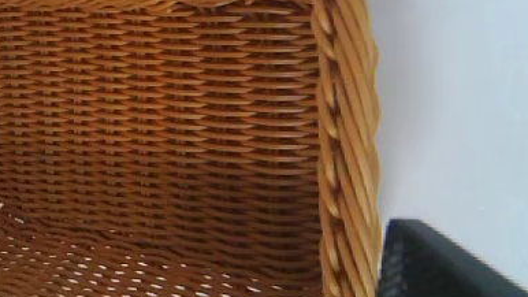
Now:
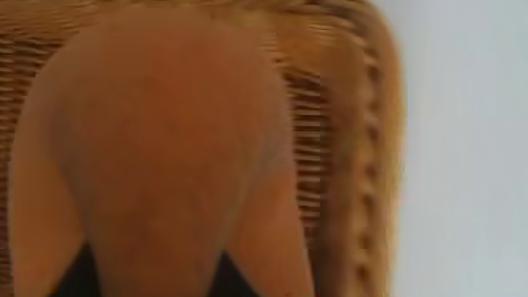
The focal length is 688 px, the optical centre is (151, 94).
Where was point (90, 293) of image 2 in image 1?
on the gripper
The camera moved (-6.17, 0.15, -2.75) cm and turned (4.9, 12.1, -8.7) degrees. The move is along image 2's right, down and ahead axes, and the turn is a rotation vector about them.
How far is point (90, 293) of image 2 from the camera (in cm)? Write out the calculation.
Match in image 1: it moves with the camera, so can't triangulate
Depth by eye: about 8.8 cm
